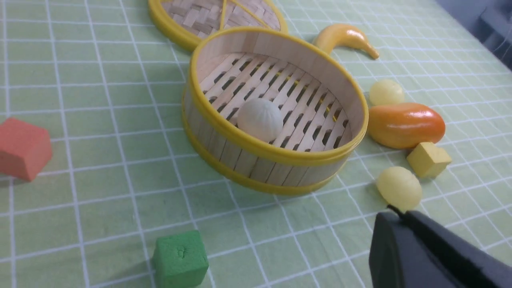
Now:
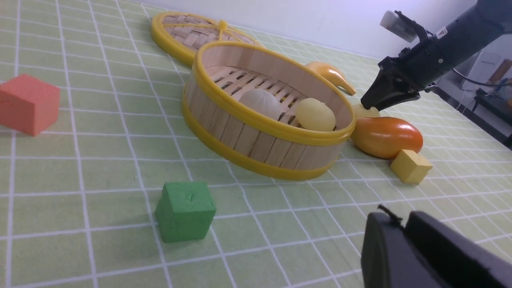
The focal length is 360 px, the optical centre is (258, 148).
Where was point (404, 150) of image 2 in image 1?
[422, 143]
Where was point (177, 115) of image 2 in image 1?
[177, 126]
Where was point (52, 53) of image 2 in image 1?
[43, 64]
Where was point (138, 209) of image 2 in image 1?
[136, 257]
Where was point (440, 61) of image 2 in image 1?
moved
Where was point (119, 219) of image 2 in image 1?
[116, 273]
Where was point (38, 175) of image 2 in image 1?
[37, 230]
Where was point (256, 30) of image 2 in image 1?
out of view
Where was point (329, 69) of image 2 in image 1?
[348, 31]
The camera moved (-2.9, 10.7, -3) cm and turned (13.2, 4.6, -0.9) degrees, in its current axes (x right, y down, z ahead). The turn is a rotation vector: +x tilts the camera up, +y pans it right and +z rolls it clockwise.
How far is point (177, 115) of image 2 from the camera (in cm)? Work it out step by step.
In image 1: (177, 126)
Lens distortion: small
Corrected for the turn = (177, 126) rotated by (-13.2, -4.6, 0.9) degrees = (144, 208)
Disparity in y = 208 − 115 = 93 px
Pixels from centre = 208 − 148 = 60 px
Depth = (focal length × move down − pixels from centre × move ahead) ÷ disparity = (360 × 10.7 − 60 × (-3)) ÷ 93 = (3852 − (-180)) ÷ 93 = 4032 ÷ 93 = 43.4 cm
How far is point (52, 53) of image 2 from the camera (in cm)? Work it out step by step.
In image 1: (43, 64)
Lens distortion: small
Corrected for the turn = (43, 64) rotated by (-13.2, -4.6, 0.9) degrees = (9, 143)
Disparity in y = 143 − 53 = 90 px
Pixels from centre = 143 − 148 = -5 px
Depth = (focal length × move down − pixels from centre × move ahead) ÷ disparity = (360 × 10.7 − (-5) × (-3)) ÷ 90 = (3852 − 15) ÷ 90 = 3837 ÷ 90 = 42.6 cm
